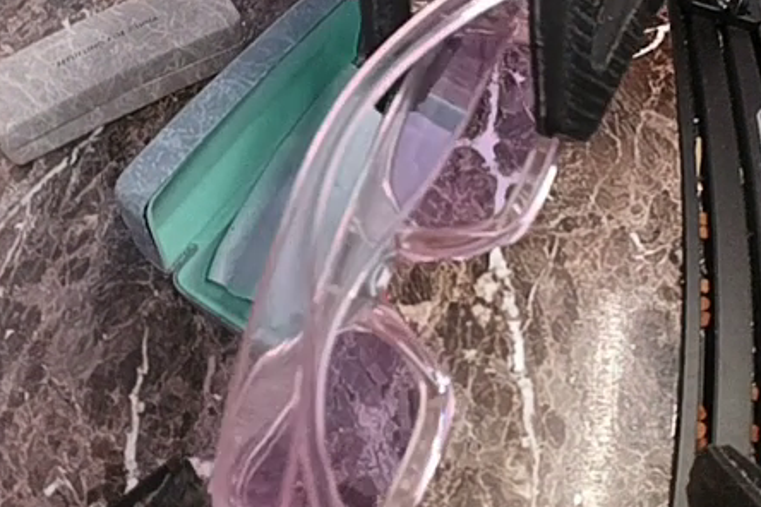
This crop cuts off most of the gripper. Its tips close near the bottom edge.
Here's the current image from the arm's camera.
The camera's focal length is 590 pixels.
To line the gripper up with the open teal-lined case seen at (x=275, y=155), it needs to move 8.4cm left.
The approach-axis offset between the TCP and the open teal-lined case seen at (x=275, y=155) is 19.6cm.
